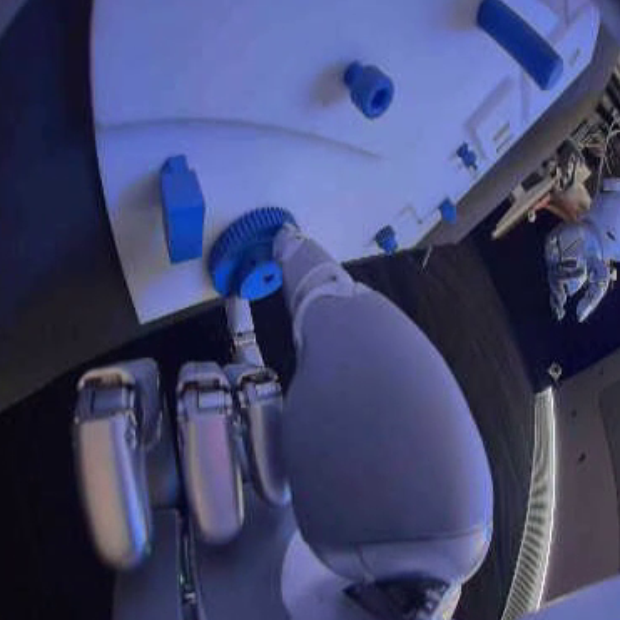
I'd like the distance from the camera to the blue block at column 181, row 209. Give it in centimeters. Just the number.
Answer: 6
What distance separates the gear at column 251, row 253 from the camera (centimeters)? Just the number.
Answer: 12
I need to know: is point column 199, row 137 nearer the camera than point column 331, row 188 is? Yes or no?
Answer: Yes
